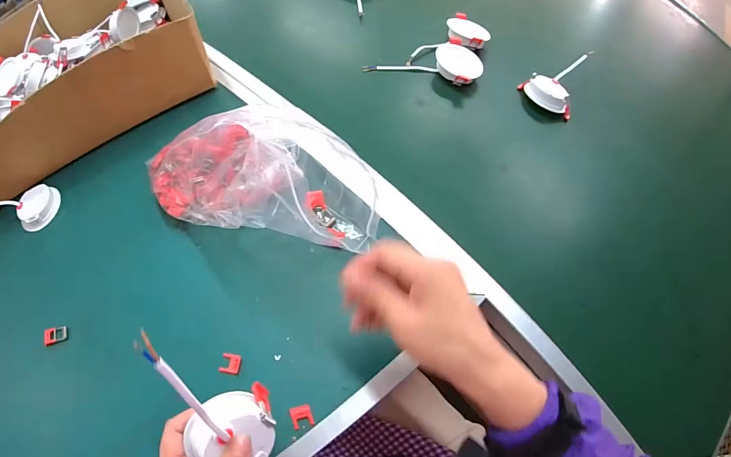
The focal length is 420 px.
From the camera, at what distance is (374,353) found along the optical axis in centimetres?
38.2

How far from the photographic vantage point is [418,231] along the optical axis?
0.444 m

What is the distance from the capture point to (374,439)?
464mm

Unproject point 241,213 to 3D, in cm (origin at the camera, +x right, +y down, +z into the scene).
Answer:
(-12.9, -1.7, 42.4)

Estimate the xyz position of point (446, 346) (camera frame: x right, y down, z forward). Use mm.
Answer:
(54, 74, 259)

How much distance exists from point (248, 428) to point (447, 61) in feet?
1.734

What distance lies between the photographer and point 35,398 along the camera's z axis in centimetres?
32.2

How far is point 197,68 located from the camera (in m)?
0.488

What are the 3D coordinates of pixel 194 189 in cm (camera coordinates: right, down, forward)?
(-18.5, -4.5, 42.7)

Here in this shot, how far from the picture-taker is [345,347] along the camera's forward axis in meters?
0.382

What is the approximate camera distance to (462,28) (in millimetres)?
611

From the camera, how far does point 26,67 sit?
50.8cm

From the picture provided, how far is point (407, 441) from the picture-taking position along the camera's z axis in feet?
1.480
